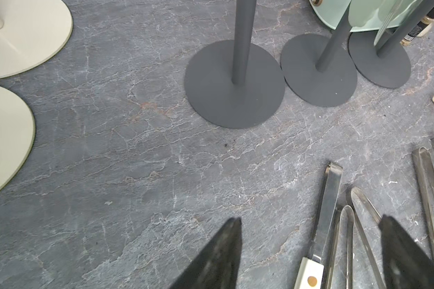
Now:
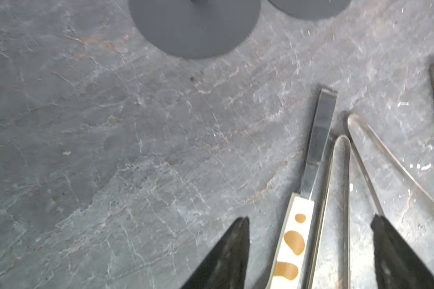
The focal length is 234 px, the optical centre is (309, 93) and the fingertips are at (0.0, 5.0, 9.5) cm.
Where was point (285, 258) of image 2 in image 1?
out of view
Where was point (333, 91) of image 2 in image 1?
[339, 166]
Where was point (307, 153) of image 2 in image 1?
[318, 218]
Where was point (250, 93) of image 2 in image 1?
[272, 161]
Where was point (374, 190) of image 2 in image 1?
[374, 259]
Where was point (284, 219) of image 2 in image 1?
[296, 282]
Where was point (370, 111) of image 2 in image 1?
[367, 186]
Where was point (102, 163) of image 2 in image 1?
[138, 215]
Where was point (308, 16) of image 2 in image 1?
[320, 104]
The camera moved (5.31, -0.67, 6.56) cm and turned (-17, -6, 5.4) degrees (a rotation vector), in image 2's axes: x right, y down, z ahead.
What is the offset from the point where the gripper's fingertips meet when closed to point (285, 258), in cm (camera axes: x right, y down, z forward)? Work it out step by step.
In image 1: out of view, so can't triangulate
Depth ≈ 21.1 cm
Right of the camera ≈ -2.2 cm
Down from the camera ≈ 14.0 cm
From the fingertips = (right, down, depth) - fingertips = (-2.2, 14.0, 21.1) - (0.0, 5.0, 9.5) = (-2.2, 9.0, 11.6) cm
Between the fingers? no
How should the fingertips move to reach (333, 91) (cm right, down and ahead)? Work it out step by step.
In image 1: (339, 166)
Lens distortion: small
With the camera's turn undone = (339, 166) rotated by (17, 6, -5.4) degrees = (366, 91)
Shift in x = 366 - 333 = 33 px
Pixels from centre = 366 - 309 = 57 px
Depth = (focal length * move right - pixels from centre * move ahead) / shift = (234 * 5.31 - 57 * 6.56) / 33 = (1242.54 - 373.92) / 33 = 868.62 / 33 = 26.3 cm
Right of the camera = (x - centre x) * depth / focal length = (333 - 309) * 26.3 / 234 = 2.7 cm
Down from the camera = (y - centre y) * depth / focal length = (91 - 93) * 26.3 / 234 = -0.2 cm
From the fingertips = (right, down, depth) - fingertips = (2.7, -0.2, 26.3) - (0.0, 5.0, 9.5) = (2.7, -5.2, 16.8) cm
Between the fingers? no
